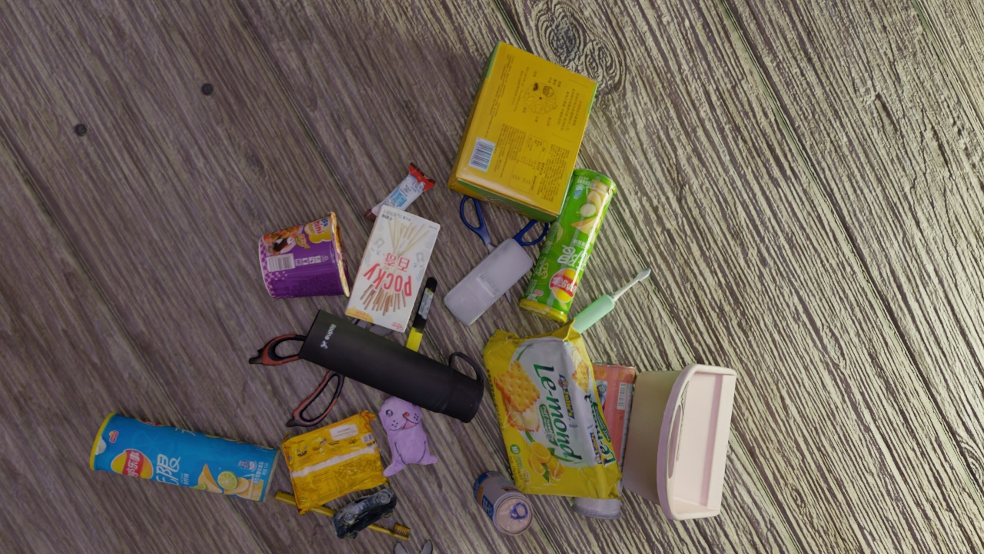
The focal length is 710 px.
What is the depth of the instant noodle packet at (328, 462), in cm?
93.8
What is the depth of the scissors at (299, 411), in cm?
95.5
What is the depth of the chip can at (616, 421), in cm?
101.2
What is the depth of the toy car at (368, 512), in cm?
93.6
